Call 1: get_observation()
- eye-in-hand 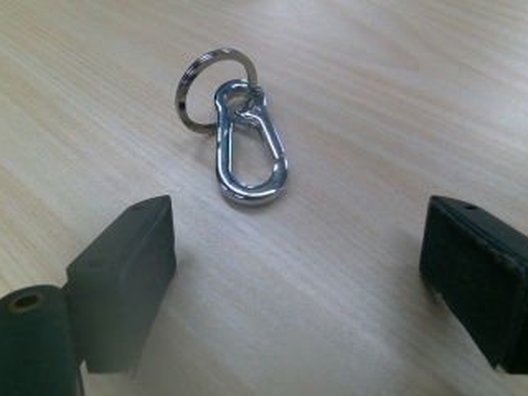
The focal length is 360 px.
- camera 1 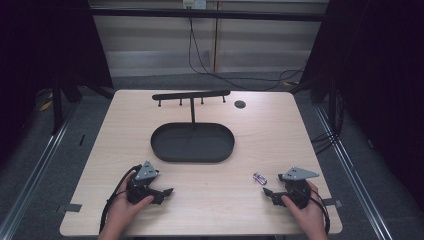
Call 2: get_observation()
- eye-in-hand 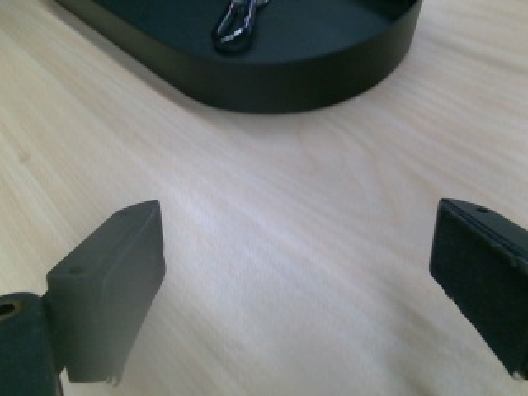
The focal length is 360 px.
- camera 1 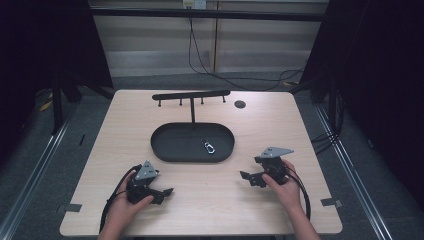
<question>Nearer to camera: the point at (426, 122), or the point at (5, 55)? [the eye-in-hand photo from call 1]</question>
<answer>The point at (426, 122)</answer>
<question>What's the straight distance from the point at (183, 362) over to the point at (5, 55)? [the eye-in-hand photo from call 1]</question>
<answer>15.1 centimeters</answer>
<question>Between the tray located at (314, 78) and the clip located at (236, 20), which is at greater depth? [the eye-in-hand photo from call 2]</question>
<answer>The clip</answer>
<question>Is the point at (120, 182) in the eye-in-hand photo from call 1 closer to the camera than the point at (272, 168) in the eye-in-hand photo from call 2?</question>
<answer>Yes</answer>
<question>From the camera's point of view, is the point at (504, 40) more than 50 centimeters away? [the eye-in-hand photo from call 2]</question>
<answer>No</answer>
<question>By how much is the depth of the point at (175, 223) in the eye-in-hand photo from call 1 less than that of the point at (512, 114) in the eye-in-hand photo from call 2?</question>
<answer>4.3 centimeters</answer>
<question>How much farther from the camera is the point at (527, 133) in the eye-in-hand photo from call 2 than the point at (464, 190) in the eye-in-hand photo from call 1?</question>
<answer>3.3 centimeters</answer>
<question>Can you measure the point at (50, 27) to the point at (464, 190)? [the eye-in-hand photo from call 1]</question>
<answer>18.7 centimeters</answer>
